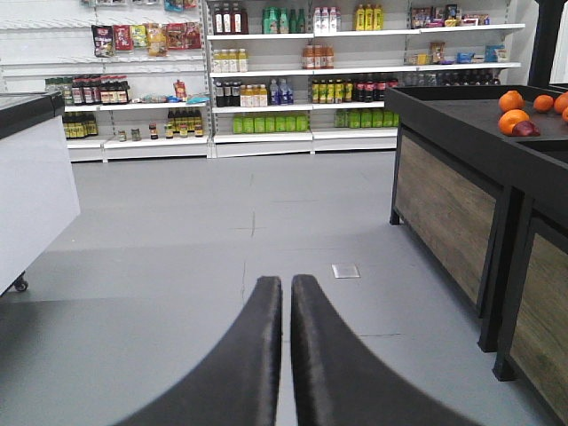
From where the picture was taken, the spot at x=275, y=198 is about 291 centimeters away.
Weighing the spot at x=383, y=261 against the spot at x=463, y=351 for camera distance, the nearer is the spot at x=463, y=351.
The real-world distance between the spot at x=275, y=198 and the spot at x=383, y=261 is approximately 103 centimeters.
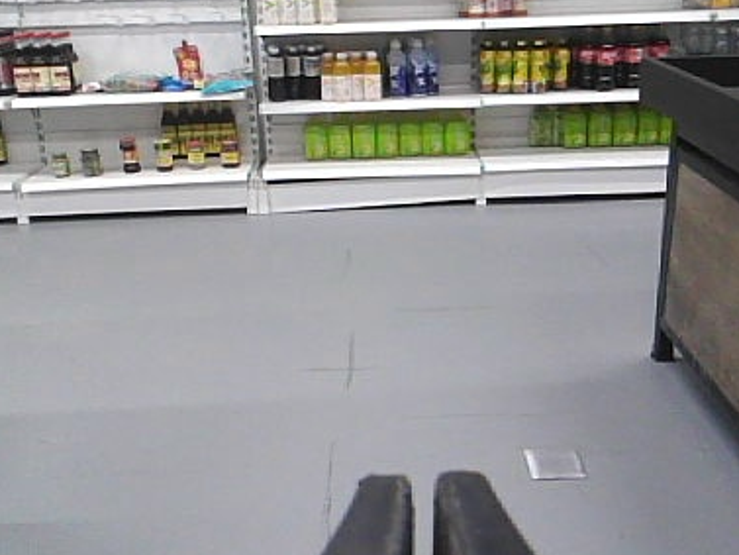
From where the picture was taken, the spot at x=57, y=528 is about 185 centimeters away.
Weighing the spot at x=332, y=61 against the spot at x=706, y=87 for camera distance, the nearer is the spot at x=706, y=87.
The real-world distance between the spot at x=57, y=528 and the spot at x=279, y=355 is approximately 85 centimeters.
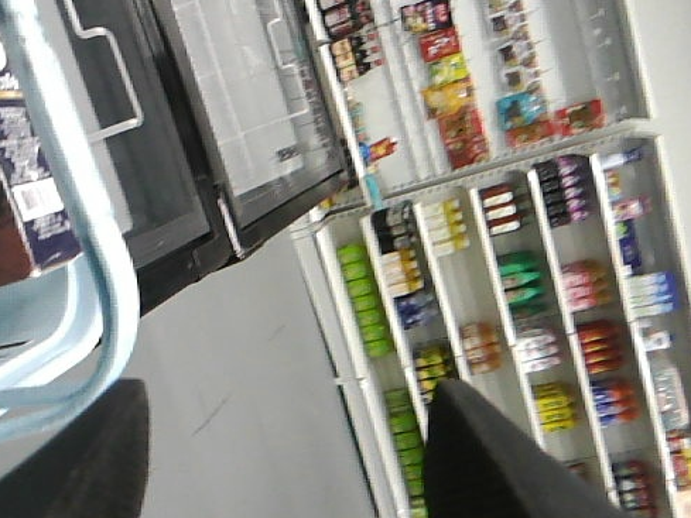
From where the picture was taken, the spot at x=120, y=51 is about 82 centimeters away.
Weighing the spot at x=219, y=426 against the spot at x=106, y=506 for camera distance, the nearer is the spot at x=106, y=506.
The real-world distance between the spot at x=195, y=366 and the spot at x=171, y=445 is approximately 35 centimeters.
